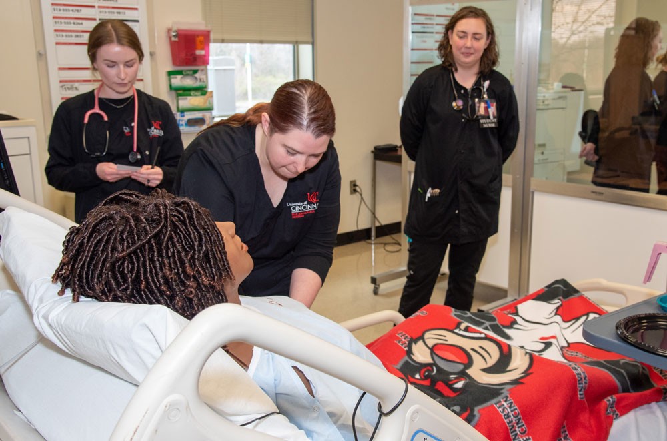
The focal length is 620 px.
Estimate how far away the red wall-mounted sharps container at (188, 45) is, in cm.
353.9
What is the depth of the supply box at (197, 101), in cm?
370.1
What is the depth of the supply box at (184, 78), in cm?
364.1
